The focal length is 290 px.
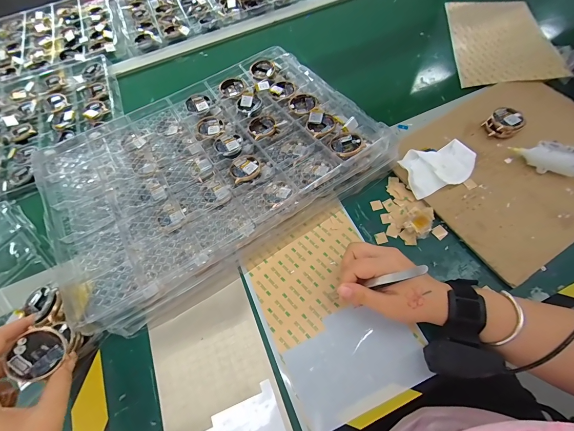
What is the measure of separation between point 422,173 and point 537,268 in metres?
0.182

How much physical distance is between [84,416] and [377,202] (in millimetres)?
448

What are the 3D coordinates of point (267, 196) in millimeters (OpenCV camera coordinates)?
(-26, -25, 386)

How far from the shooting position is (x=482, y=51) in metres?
0.571

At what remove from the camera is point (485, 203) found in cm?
40.3

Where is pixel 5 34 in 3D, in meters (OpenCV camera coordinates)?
(-0.701, -0.449, 0.719)

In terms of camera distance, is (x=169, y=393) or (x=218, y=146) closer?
(x=169, y=393)

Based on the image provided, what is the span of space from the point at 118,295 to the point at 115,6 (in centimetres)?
78.9

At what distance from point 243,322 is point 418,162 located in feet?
1.090

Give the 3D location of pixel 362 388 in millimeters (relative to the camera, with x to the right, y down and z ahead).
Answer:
(84, 192, 322)

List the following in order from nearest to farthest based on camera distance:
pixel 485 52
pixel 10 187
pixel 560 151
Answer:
1. pixel 560 151
2. pixel 10 187
3. pixel 485 52

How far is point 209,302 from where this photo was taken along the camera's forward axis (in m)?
0.377

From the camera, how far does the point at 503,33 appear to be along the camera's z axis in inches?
23.04

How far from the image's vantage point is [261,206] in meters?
0.375

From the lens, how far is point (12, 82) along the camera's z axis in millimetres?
619

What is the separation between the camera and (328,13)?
0.751 metres

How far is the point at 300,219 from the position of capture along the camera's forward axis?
0.422 m

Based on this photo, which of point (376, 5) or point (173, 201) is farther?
point (376, 5)

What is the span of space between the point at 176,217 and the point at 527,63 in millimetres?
660

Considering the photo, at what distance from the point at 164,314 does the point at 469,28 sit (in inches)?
31.17

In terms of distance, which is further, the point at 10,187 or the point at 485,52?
the point at 485,52

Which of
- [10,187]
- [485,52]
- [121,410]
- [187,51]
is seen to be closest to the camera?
[121,410]

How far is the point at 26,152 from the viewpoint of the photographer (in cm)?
53.0
